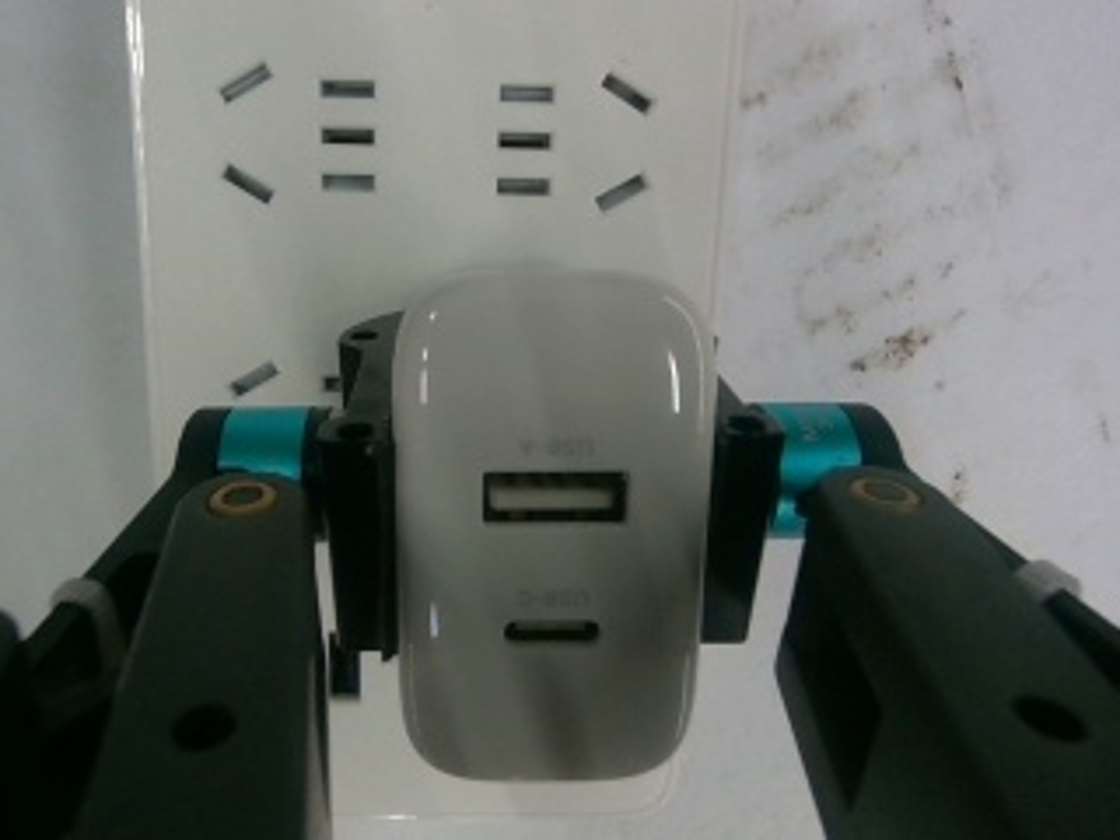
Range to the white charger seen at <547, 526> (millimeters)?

I'd say 85 millimeters.

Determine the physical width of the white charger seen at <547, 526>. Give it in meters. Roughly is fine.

0.03 meters, roughly.

